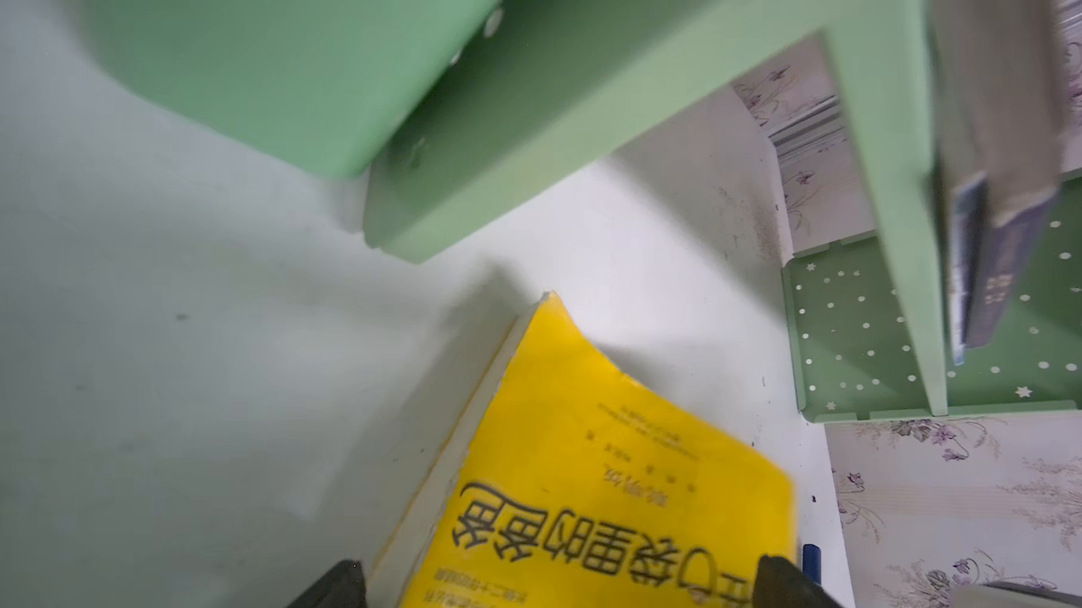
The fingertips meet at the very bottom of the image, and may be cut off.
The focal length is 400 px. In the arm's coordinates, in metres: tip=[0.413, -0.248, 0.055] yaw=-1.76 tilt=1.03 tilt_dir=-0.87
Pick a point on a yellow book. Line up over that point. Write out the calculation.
Yellow book: pixel (574, 597)
Where the gripper would land: (497, 569)
Offset right in the image ≈ 0.024 m
Offset up in the image ≈ -0.011 m
Image right, in the arm's axes = (cos(yaw), sin(yaw)) = (cos(-1.76), sin(-1.76)) = (-0.188, -0.982)
Image up, in the arm's axes = (-sin(yaw), cos(yaw)) = (0.982, -0.188)
Move = offset right × image right + offset up × image up = 0.024 × (-0.188, -0.982) + (-0.011) × (0.982, -0.188) = (-0.015, -0.021) m
Target = tip + move = (0.413, -0.248) + (-0.015, -0.021) = (0.398, -0.269) m
Length of the move = √((-0.015)² + (-0.021)²) = 0.026 m
Lined up before the move (within 0.02 m)? 0.026 ≥ 0.02, so no
